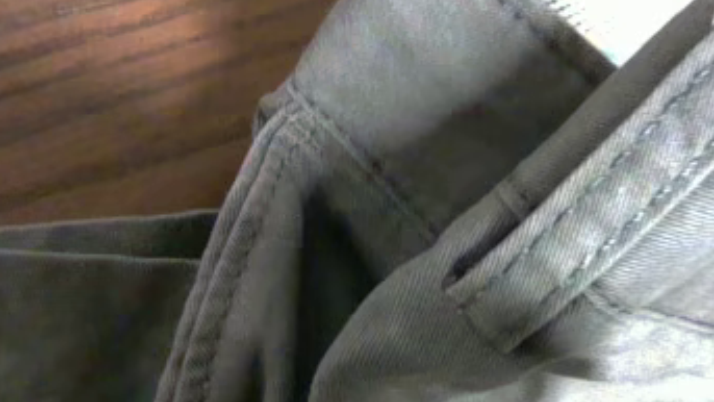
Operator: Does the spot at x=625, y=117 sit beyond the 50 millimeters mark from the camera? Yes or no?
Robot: yes
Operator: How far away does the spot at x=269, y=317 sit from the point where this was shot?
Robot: 107 millimeters
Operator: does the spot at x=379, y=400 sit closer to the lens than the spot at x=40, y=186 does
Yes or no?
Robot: yes
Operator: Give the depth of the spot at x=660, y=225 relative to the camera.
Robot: 88 millimeters
